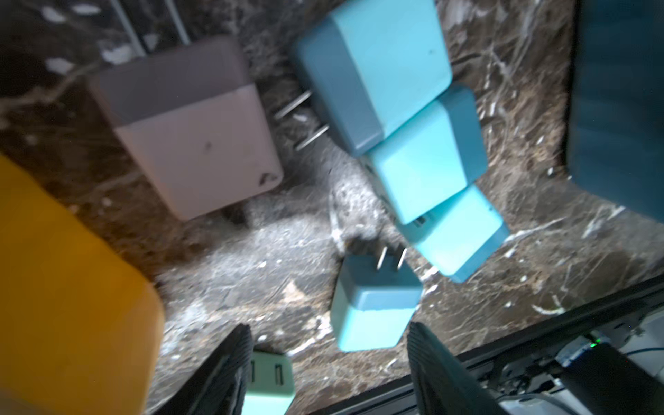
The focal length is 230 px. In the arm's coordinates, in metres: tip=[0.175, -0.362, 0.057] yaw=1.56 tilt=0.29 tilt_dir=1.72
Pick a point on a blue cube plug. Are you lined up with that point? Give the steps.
Blue cube plug: at (430, 160)
Going straight down, the gripper lands at: (307, 269)
Gap right in the picture ≈ 0.045 m
Gap up in the picture ≈ 0.061 m
Picture right, in the arm's axes = (cos(yaw), sin(yaw)) = (cos(1.56), sin(1.56)) = (0.011, 1.000)
Picture up, in the arm's axes = (-sin(yaw), cos(yaw)) = (-1.000, 0.011)
Move = gap right × picture right + gap up × picture up = 0.045 × (0.011, 1.000) + 0.061 × (-1.000, 0.011) = (-0.061, 0.046) m
Target = tip + move = (0.175, -0.362) + (-0.061, 0.046) = (0.114, -0.316) m
Distance to move = √((-0.061)² + 0.046²) = 0.076 m
Lined up (within 0.02 m)? 0.076 ≥ 0.02, so no
